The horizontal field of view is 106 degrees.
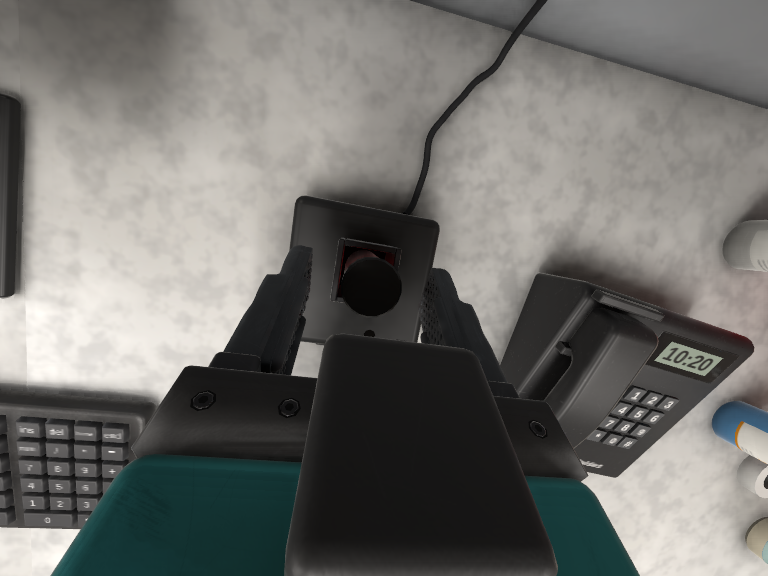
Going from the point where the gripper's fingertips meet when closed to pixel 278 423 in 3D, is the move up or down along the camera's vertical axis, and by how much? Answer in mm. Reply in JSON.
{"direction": "down", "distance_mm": 33}

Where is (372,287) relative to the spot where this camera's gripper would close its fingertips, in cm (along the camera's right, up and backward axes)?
(0.2, -0.5, 1.8)

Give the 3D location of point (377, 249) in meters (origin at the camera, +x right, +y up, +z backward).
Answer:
(-0.004, 0.025, -0.185)

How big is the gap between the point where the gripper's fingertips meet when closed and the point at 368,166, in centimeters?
15.0

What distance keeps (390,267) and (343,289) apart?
0.082ft

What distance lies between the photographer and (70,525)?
0.27 meters

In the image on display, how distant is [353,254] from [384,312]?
78 millimetres

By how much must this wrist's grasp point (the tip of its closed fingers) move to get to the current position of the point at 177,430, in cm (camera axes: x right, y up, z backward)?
(-3.2, -3.2, 10.2)

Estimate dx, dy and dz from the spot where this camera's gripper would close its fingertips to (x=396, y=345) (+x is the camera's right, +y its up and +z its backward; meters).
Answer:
(0.010, -0.016, 0.102)

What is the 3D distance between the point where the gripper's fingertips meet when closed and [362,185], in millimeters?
141

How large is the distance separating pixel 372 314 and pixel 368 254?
0.05 metres

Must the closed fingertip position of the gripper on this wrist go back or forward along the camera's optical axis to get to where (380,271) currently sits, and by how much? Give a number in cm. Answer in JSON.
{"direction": "back", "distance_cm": 1.9}

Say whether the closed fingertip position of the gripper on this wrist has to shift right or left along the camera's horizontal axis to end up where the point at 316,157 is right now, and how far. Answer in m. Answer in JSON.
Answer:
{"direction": "left", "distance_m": 0.052}

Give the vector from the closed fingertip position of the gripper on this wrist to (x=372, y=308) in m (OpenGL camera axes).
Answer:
(0.002, -0.015, 0.016)

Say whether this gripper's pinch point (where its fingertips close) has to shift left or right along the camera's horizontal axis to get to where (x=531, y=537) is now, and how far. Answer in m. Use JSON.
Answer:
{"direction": "right", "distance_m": 0.026}

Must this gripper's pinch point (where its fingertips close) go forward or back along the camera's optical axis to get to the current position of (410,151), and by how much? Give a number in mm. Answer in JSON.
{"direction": "forward", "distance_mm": 108}

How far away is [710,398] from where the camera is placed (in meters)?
0.36

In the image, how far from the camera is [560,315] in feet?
0.82

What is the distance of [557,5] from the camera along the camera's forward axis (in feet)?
0.75

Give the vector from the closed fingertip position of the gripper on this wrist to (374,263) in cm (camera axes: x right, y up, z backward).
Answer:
(0.4, 0.7, 2.0)
